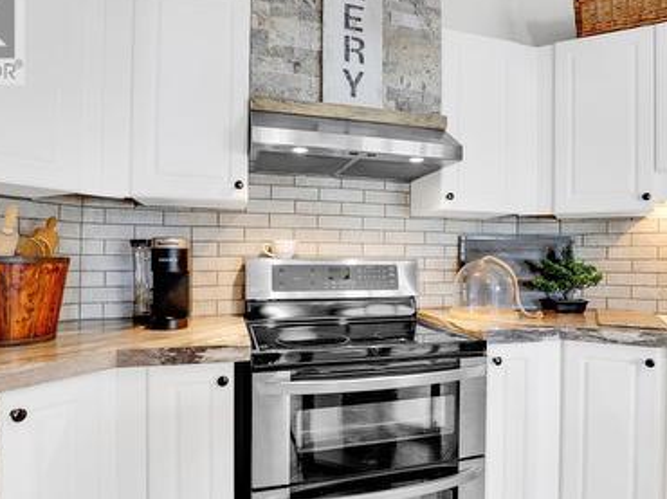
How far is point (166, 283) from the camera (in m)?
1.773
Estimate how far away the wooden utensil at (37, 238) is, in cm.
162.4
